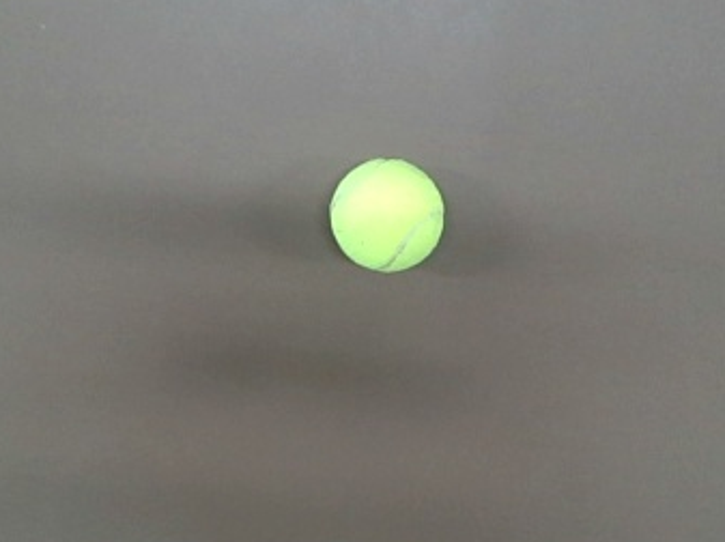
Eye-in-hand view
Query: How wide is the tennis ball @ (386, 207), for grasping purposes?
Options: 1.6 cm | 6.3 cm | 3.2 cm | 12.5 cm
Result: 6.3 cm
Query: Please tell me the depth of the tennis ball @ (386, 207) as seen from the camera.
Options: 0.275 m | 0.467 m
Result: 0.467 m
